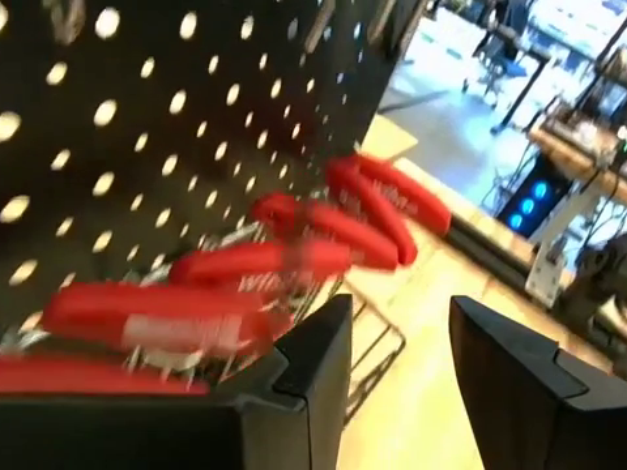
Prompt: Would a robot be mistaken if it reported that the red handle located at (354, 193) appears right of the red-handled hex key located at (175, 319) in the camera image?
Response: no

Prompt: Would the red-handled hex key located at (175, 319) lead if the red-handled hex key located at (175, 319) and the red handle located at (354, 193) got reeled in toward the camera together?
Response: yes

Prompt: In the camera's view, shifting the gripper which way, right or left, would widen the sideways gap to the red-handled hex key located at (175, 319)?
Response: right

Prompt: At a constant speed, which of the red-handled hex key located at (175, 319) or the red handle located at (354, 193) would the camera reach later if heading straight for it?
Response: the red handle

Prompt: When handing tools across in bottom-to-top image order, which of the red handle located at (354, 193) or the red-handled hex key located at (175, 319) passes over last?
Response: the red handle

